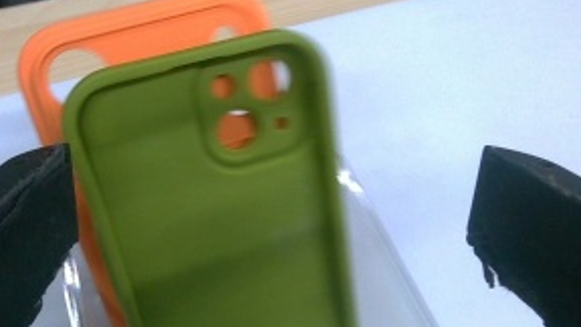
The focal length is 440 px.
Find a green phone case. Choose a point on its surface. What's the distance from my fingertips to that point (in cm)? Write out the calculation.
Where the fingertips would meet: at (271, 164), depth ≈ 11.4 cm
Green phone case: at (210, 247), depth ≈ 14.2 cm
Ahead = object depth - fingertip depth = 14.2 - 11.4 = 2.8 cm
Right of the fingertips ≈ -1.7 cm
Down from the fingertips ≈ 2.9 cm
Total distance = √(ahead² + right² + down²) = √(2.8² + (-1.7)² + 2.9²) = 4.4 cm
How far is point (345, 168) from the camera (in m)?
0.24
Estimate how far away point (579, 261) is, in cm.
6.8
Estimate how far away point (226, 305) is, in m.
0.15
